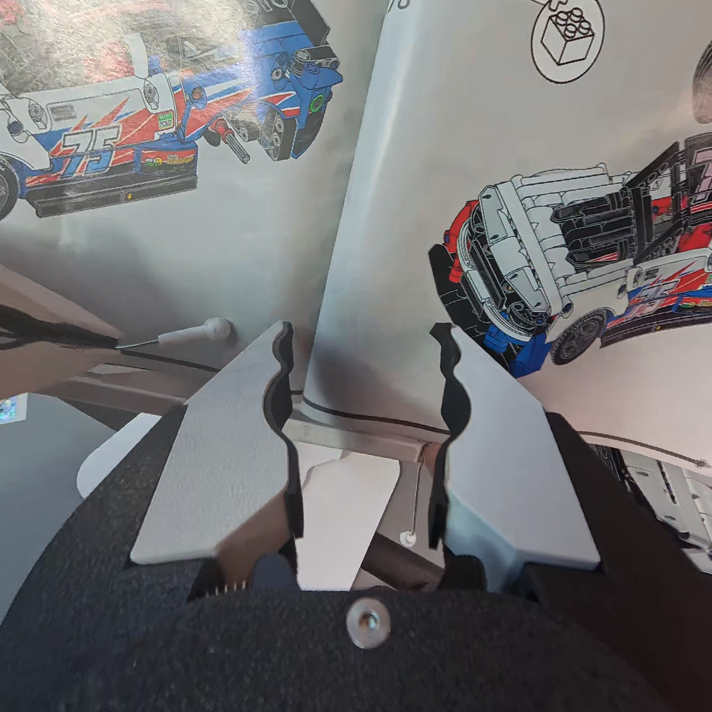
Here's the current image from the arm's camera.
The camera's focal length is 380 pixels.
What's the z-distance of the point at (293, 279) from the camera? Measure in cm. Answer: Close to 15.0 centimeters.
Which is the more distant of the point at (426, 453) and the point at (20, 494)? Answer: The more distant is the point at (20, 494).
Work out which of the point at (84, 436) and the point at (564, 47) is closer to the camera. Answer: The point at (564, 47) is closest.
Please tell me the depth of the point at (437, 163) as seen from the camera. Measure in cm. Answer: 12.9 centimeters or so.
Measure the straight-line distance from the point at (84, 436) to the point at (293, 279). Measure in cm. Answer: 27.7 centimeters
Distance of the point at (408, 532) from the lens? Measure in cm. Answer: Around 31.2 centimeters.
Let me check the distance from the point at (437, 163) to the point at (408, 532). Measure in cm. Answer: About 28.3 centimeters apart.
